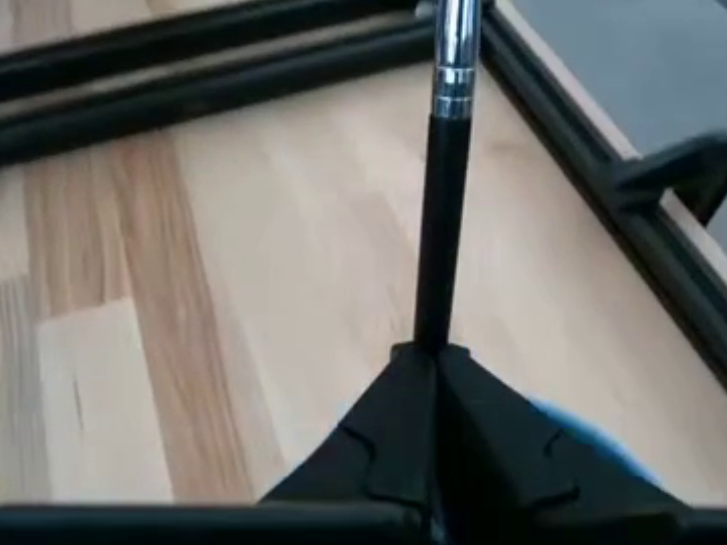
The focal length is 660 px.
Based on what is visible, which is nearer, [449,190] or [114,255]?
[449,190]

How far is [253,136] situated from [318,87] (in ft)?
0.172

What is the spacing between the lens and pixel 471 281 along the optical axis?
12.04 inches

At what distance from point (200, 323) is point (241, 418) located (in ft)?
0.166

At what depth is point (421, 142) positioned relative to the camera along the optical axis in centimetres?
35.9

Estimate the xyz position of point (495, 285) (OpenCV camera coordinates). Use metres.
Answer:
(0.061, 0.006, 0.304)

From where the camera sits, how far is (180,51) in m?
0.389

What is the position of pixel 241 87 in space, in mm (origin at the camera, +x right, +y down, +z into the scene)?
(-69, -105, 372)

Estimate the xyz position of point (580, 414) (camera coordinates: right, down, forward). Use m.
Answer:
(0.089, 0.058, 0.269)

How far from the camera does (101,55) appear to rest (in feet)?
1.248

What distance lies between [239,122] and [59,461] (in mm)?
200

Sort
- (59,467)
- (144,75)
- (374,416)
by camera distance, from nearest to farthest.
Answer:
(374,416) < (59,467) < (144,75)

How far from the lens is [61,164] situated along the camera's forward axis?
1.161ft

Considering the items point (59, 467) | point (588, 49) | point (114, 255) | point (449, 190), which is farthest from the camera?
point (588, 49)

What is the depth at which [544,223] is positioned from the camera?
324 millimetres

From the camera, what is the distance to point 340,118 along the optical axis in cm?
37.1

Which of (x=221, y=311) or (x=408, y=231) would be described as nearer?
(x=221, y=311)

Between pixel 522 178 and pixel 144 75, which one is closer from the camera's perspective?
pixel 522 178

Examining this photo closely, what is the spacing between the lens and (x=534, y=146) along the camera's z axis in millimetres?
354

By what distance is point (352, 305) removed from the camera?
0.987 ft

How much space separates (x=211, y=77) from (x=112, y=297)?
14.2 centimetres

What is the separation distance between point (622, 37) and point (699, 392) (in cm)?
181.3

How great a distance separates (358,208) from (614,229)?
12.6 cm
